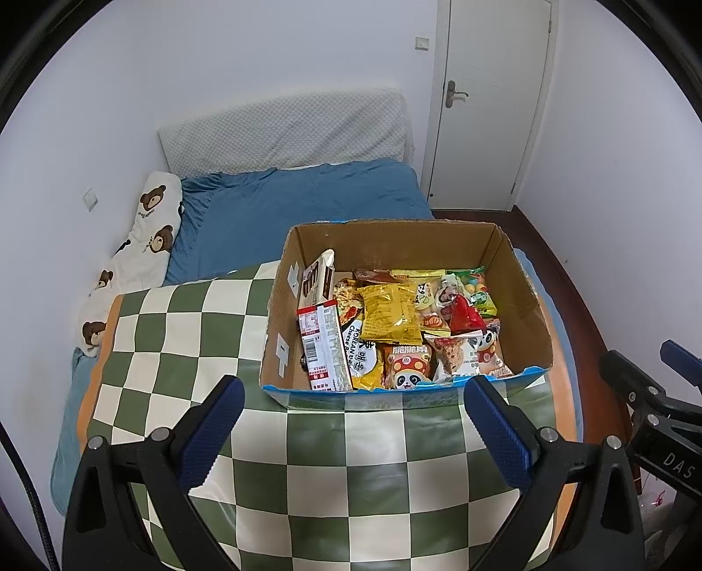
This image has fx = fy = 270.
Query: To shove the bear-print pillow @ [141, 246] toward the middle of the image, which side of it do you press on, right or left?
Result: Left.
Query: If arms enter from the left and right edges of the photo and the nearer arm always does the grasp, should the left arm take the red pouch?
Result: No.
Query: Suppose a robot must pull the red pouch, not push it, so it lines up with the image centre. Which side of the red pouch should the gripper hold, right or left?
Result: Left.
